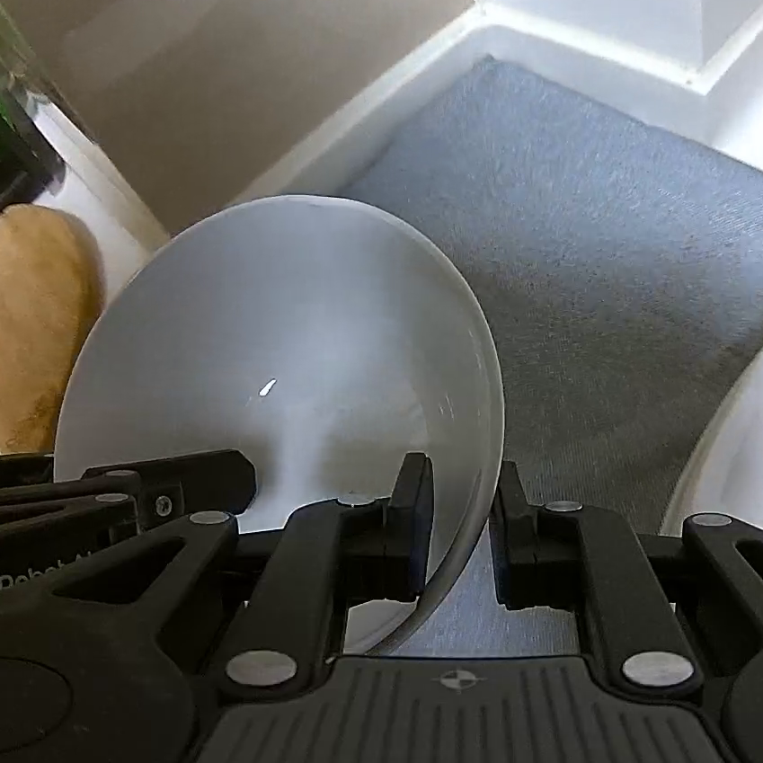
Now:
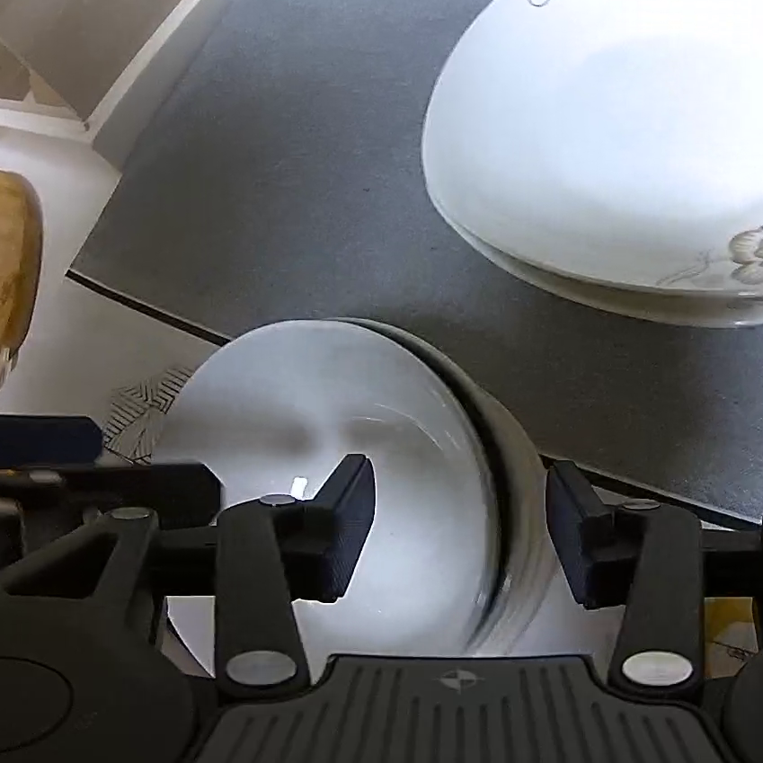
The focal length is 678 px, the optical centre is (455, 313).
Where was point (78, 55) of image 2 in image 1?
[187, 154]
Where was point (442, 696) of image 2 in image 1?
on the gripper
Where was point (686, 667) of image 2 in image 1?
on the gripper
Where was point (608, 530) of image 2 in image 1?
on the gripper
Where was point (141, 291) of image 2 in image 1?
hidden
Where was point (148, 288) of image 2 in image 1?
hidden
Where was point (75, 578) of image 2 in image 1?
on the gripper
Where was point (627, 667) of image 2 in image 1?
on the gripper
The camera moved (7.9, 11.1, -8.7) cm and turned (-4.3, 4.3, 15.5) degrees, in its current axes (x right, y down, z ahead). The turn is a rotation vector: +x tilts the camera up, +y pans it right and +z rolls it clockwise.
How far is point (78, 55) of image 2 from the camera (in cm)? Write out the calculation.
Match in image 1: (187, 154)
Lens distortion: too large to triangulate
Depth ≈ 36.8 cm
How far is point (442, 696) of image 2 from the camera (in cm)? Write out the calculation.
Match in image 1: it moves with the camera, so can't triangulate
Depth ≈ 5.4 cm
